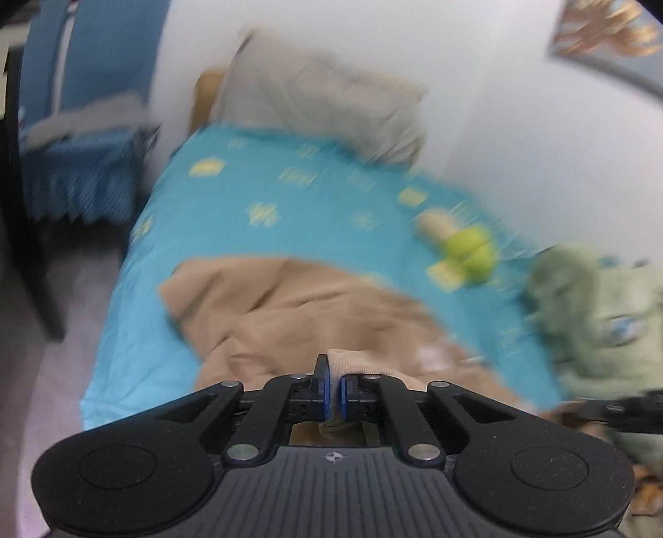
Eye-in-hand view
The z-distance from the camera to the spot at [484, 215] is 0.95 meters.
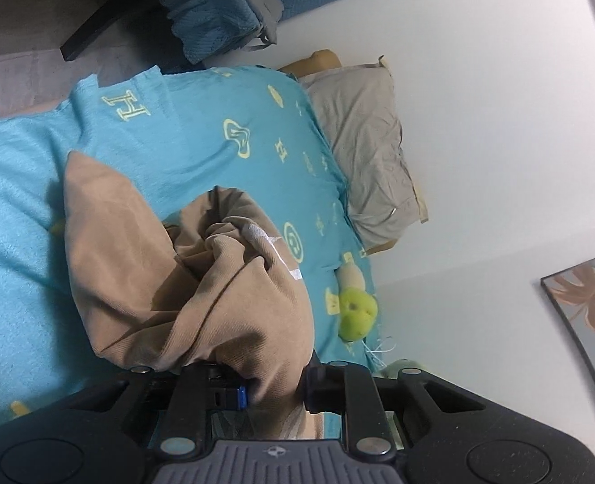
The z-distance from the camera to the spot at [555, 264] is 1.21 meters.
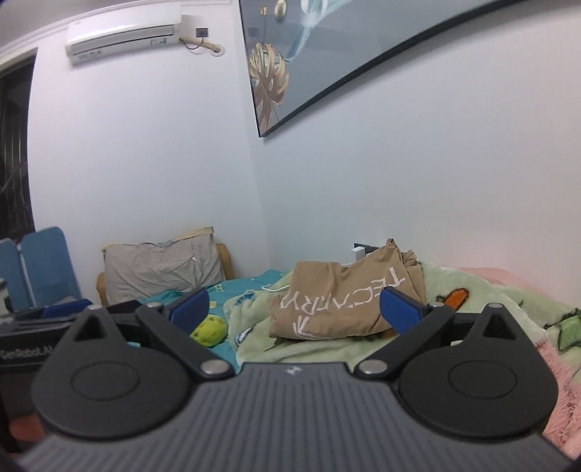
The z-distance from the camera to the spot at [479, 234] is 0.50 meters.
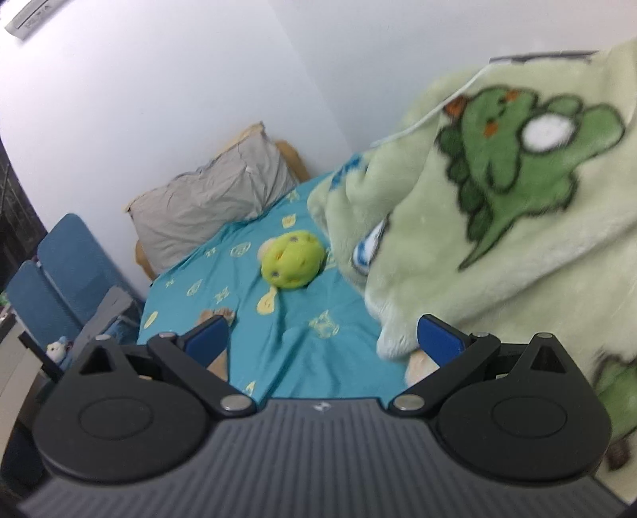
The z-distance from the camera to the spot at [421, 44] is 0.53 meters.
